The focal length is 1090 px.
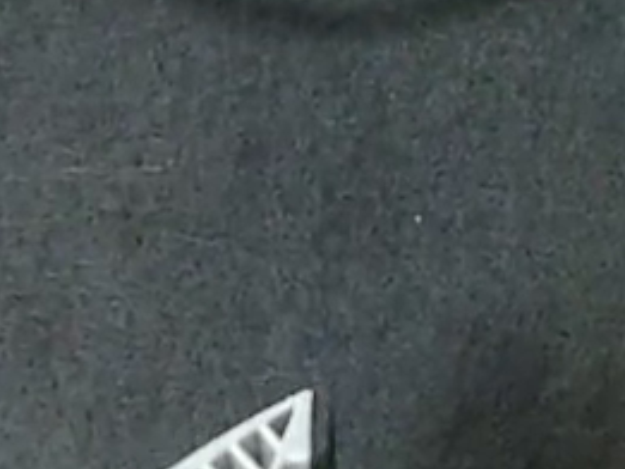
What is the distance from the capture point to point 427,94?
16.5 centimetres

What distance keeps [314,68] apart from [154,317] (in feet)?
0.148

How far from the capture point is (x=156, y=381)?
16.3 cm

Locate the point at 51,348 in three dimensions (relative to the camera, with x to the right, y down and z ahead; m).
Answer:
(-0.039, 0.017, 0.166)

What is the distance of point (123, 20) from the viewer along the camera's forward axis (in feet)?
0.573

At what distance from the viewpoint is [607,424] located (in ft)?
0.499

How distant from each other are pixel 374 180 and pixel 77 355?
0.052 m

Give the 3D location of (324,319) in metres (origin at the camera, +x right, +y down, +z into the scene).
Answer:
(0.002, 0.013, 0.161)

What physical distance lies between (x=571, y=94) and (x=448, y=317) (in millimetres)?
38

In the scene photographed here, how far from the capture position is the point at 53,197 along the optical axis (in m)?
0.171

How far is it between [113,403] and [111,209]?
0.029 meters

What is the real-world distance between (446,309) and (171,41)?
2.37 inches

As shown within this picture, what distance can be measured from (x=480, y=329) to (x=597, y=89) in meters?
0.040

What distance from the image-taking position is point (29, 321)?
0.550 ft

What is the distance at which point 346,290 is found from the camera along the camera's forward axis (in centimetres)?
16.1

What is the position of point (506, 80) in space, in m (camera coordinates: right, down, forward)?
(0.029, -0.023, 0.164)

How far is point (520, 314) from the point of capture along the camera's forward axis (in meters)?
0.157

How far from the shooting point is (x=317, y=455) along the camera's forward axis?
0.383 feet
